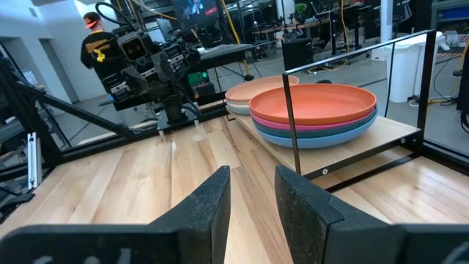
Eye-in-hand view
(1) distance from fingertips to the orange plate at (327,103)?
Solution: I estimate 37.0 centimetres.
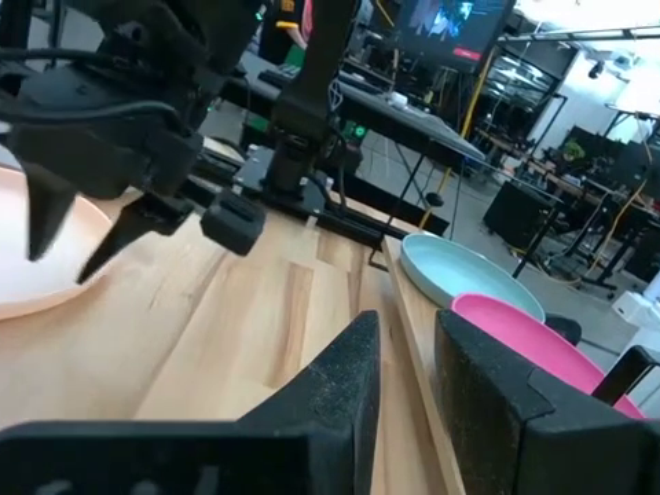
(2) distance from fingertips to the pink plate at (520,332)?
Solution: I estimate 32.3 centimetres.
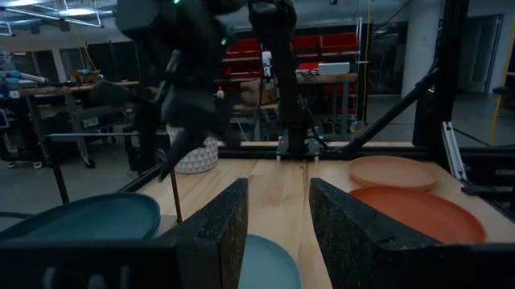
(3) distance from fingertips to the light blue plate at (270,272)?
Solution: I estimate 27.6 centimetres.
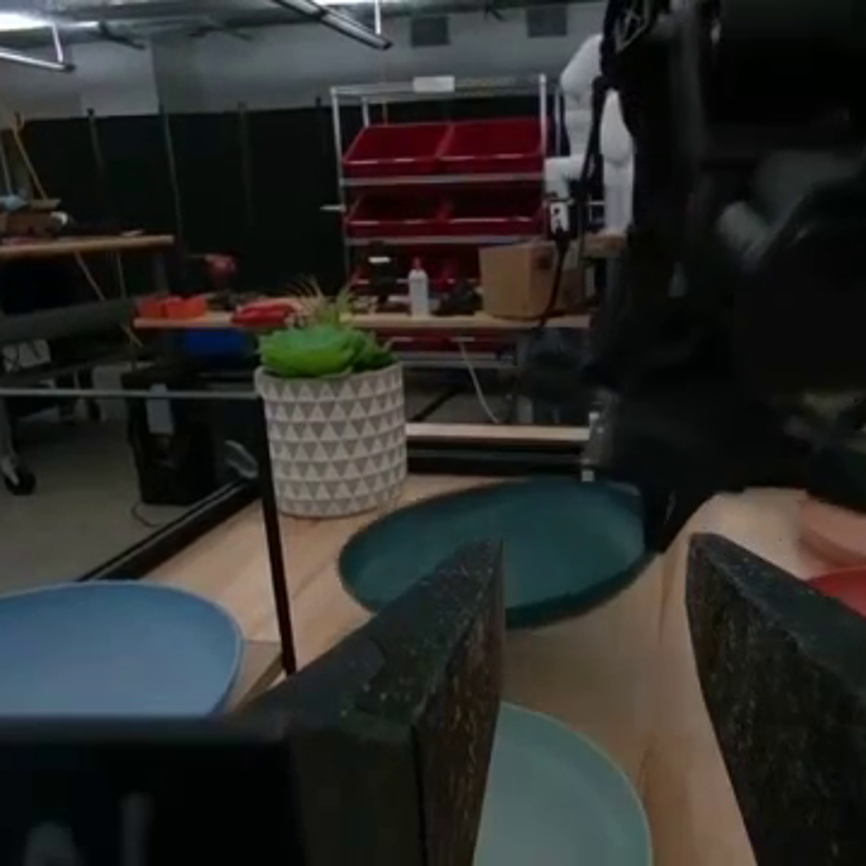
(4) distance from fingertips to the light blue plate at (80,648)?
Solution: I estimate 36.2 centimetres.
